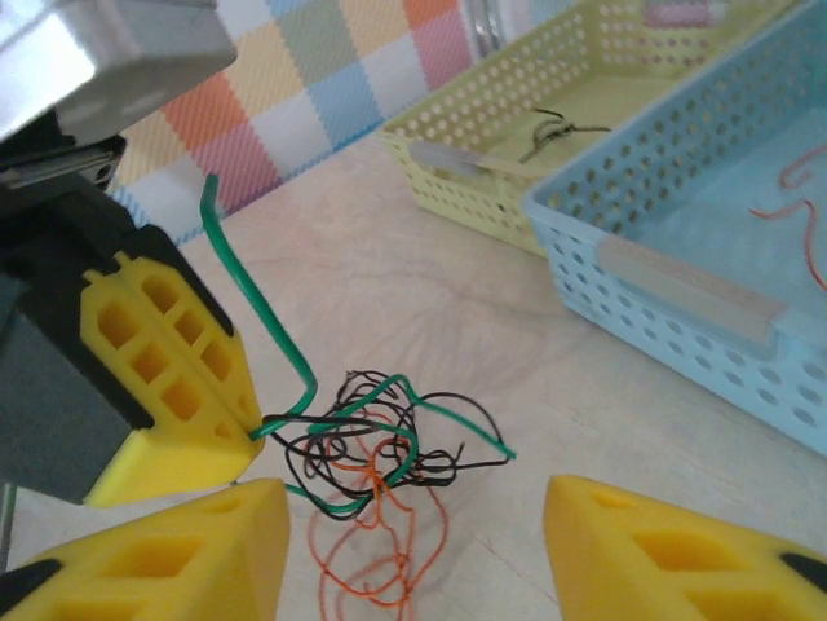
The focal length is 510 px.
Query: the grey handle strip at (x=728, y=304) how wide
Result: 1.6 cm.
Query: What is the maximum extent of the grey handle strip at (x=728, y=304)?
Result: 7.6 cm.
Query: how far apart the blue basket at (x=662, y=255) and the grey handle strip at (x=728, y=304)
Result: 3.7 cm.
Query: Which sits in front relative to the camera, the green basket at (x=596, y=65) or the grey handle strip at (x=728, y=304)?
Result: The grey handle strip.
